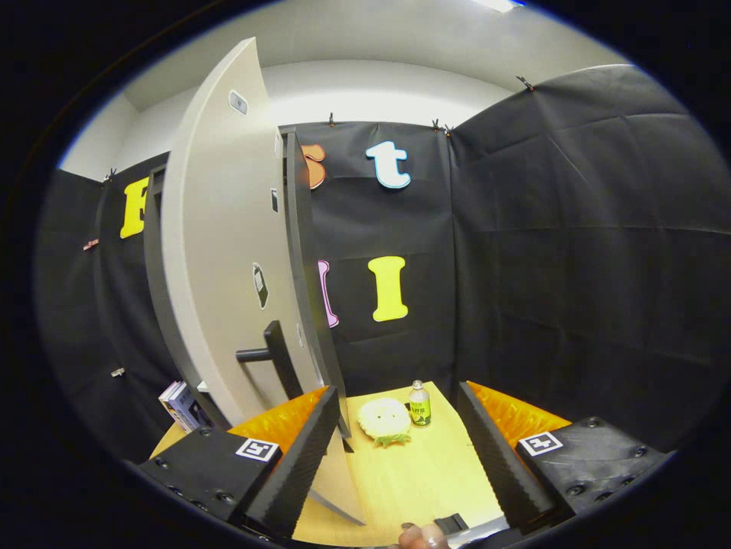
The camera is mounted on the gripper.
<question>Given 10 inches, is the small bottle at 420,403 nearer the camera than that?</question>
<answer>Nope</answer>
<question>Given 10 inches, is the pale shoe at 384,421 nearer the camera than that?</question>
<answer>Nope</answer>
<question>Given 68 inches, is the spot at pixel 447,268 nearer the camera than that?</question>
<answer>Yep</answer>
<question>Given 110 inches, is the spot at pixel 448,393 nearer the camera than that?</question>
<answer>Yep</answer>
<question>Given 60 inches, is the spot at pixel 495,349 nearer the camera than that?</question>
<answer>Yep</answer>
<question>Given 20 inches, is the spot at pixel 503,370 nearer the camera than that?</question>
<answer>Nope</answer>
